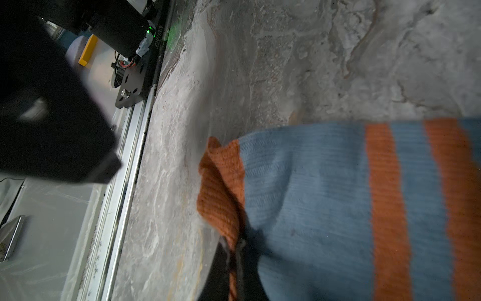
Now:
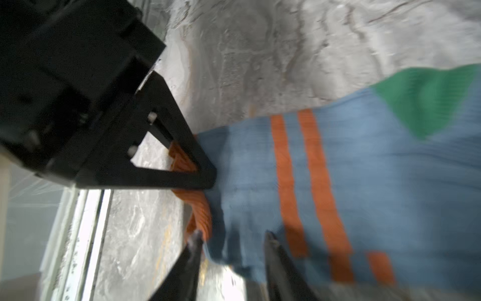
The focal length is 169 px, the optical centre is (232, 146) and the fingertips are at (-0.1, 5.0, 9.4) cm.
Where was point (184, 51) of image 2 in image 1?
[210, 39]
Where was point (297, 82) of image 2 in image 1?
[371, 76]
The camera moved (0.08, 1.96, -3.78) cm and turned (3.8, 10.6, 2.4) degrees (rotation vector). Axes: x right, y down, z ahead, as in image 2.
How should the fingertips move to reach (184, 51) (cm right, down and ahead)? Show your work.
Same point in image 1: (210, 39)
Lens distortion: small, but non-square pixels can throw off triangulation
Depth by eye ≈ 23.3 cm
Right of the camera ≈ -6.6 cm
Down from the camera ≈ -12.3 cm
From the fingertips = (right, down, depth) - fingertips = (-6.6, -12.3, 23.3) - (-0.1, 5.0, 9.4) = (-6.5, -17.3, 13.9) cm
Would closing now pinch that exact spot? no
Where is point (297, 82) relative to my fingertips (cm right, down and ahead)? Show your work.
Same point in image 1: (371, 76)
Lens distortion: small
Without the rotation = (371, 76) rotated by (-3.8, -10.6, -2.4) degrees = (320, 92)
Parallax in x = 320 - 297 = 23 px
Pixels from centre = 320 - 232 = 88 px
Depth = (focal length * move right - pixels from centre * move ahead) / parallax = (169 * 0.08 - 88 * (-3.78)) / 23 = (13.52 - (-332.64)) / 23 = 346.16 / 23 = 15.1 cm
Right of the camera ≈ 5.8 cm
Down from the camera ≈ -5.3 cm
From the fingertips = (right, down, depth) - fingertips = (5.8, -5.3, 15.1) - (-0.1, 5.0, 9.4) = (5.9, -10.3, 5.7) cm
Would closing now pinch that exact spot? no
